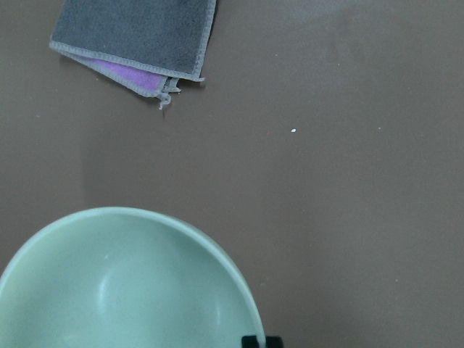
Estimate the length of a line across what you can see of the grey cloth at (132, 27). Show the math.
True span ≈ 13.1 cm
Edges: (59, 15), (207, 41)
Span in the image = √((207 - 59)² + (41 - 15)²) = 150 px
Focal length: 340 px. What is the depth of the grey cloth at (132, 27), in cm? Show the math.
Distance from the camera = focal length · true span / span in the image = 340 · 13.1 / 150 = 29.7 cm
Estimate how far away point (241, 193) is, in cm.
26.7
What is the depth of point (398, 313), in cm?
24.6
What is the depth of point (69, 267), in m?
0.188
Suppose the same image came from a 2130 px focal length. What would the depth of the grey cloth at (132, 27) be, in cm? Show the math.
Distance from the camera = focal length · true span / span in the image = 2130 · 13.1 / 150 = 186.0 cm
